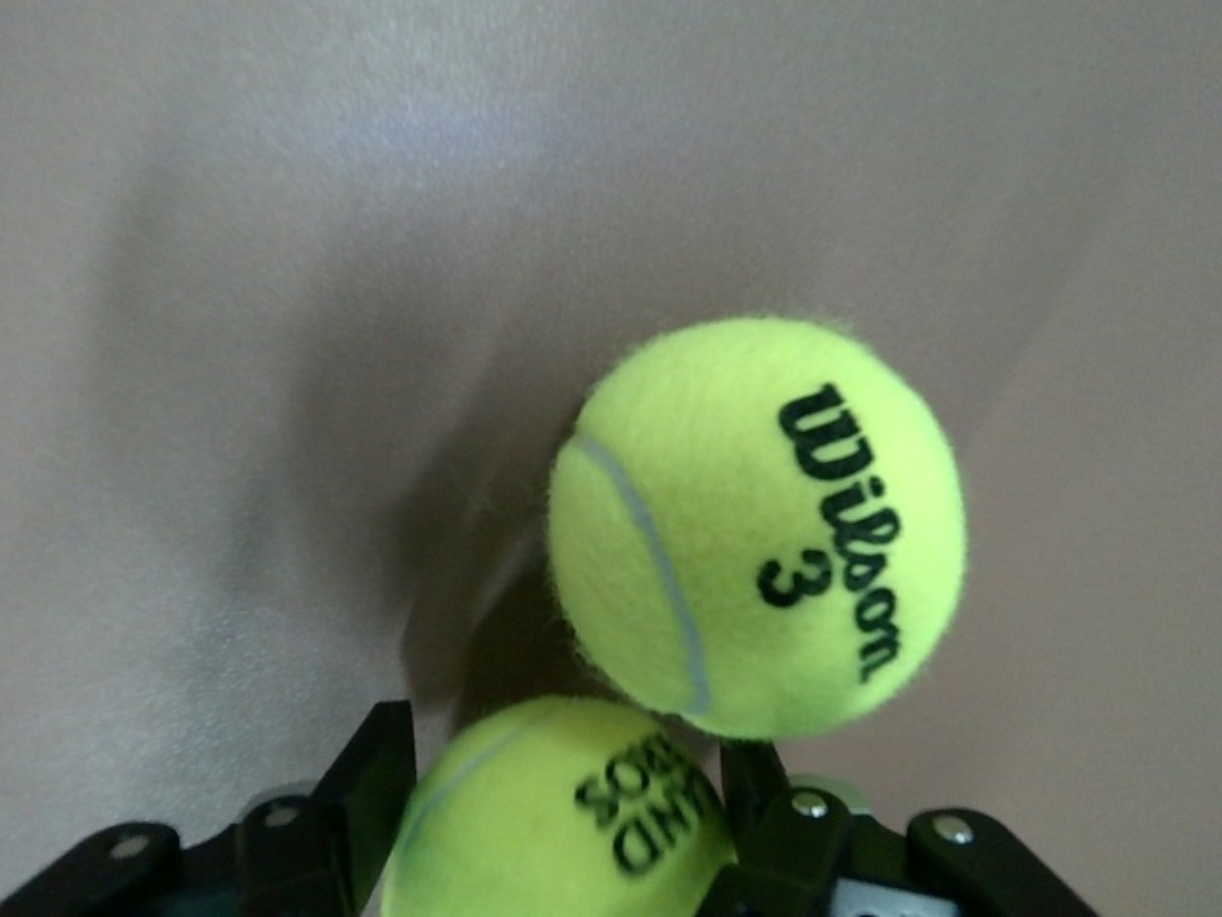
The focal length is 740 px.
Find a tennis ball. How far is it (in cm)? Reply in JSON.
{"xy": [757, 533], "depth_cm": 9.5}
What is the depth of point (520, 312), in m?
0.14
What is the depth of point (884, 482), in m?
0.10
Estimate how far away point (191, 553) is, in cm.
14.2
